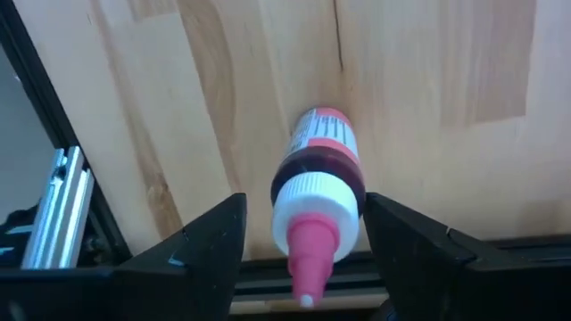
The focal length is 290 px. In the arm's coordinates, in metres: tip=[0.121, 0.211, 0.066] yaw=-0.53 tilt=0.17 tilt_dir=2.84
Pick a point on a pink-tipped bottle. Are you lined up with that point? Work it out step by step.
Pink-tipped bottle: at (314, 191)
Where the gripper would land: (312, 209)
Error right in the image ~ 0.001 m
Error up in the image ~ 0.018 m
Image right, in the arm's axes = (cos(yaw), sin(yaw)) = (cos(-0.53), sin(-0.53)) = (0.863, -0.506)
Image up, in the arm's axes = (-sin(yaw), cos(yaw)) = (0.506, 0.863)
Move = error right * image right + error up * image up = 0.001 * (0.863, -0.506) + 0.018 * (0.506, 0.863) = (0.010, 0.015) m
Goal = tip + move = (0.121, 0.211) + (0.010, 0.015) = (0.131, 0.226) m
Length of the move = sqrt(0.010**2 + 0.015**2) = 0.018 m
Lined up (within 0.02 m)? 0.018 < 0.02, so yes
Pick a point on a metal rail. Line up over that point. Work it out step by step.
Metal rail: at (53, 214)
Where the gripper would land: (312, 209)
Error right in the image ~ -0.161 m
Error up in the image ~ -0.042 m
Image right, in the arm's axes = (cos(yaw), sin(yaw)) = (cos(-0.53), sin(-0.53)) = (0.863, -0.506)
Image up, in the arm's axes = (-sin(yaw), cos(yaw)) = (0.506, 0.863)
Move = error right * image right + error up * image up = -0.161 * (0.863, -0.506) + (-0.042) * (0.506, 0.863) = (-0.160, 0.045) m
Goal = tip + move = (0.121, 0.211) + (-0.160, 0.045) = (-0.039, 0.256) m
Length of the move = sqrt((-0.160)**2 + 0.045**2) = 0.166 m
Lined up before moving (within 0.02 m)? 0.166 >= 0.02, so no
